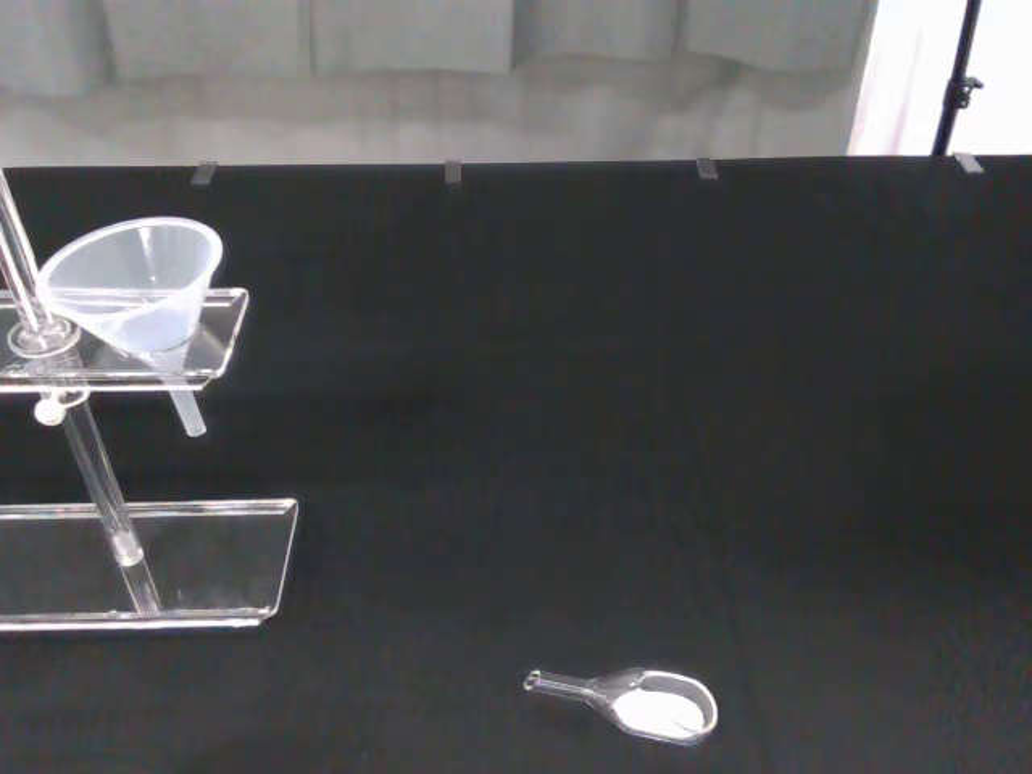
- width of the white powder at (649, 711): 2.4cm
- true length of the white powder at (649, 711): 5.1cm
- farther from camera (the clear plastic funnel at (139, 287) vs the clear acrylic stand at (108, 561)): the clear acrylic stand
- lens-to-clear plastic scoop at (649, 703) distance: 55.6cm
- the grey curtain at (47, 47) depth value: 117.0cm
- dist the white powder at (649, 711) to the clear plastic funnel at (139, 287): 36.6cm
